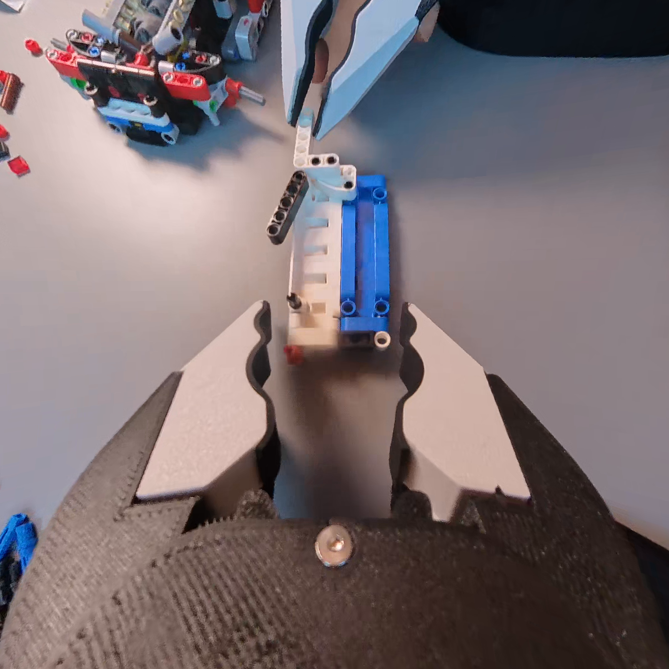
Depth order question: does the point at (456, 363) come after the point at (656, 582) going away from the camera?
Nope.
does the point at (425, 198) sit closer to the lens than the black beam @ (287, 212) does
Nope.
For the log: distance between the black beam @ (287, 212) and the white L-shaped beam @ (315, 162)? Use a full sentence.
A string stretched from the black beam @ (287, 212) to the white L-shaped beam @ (315, 162) would measure 0.034 meters.
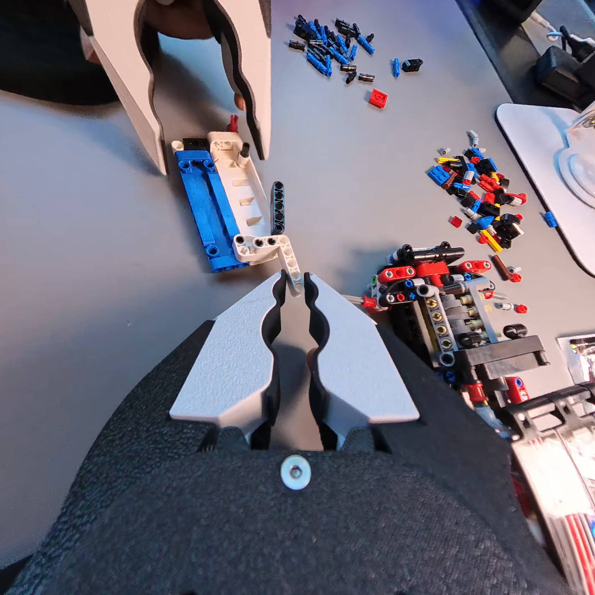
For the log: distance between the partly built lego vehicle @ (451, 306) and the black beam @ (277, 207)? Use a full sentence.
A string stretched from the partly built lego vehicle @ (451, 306) to the black beam @ (277, 207) would measure 0.125 meters.
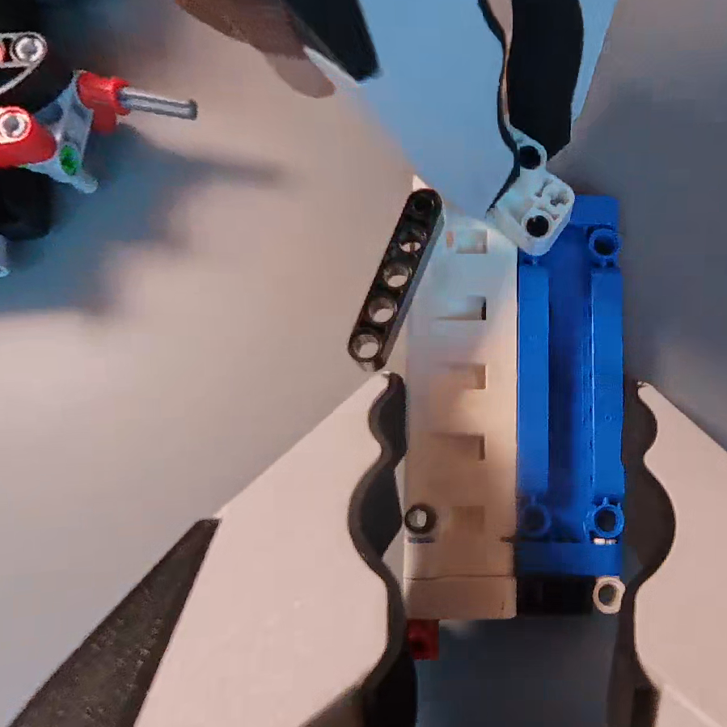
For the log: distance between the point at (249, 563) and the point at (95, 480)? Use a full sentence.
A string stretched from the point at (249, 563) to the point at (95, 480) would measure 0.088 meters.
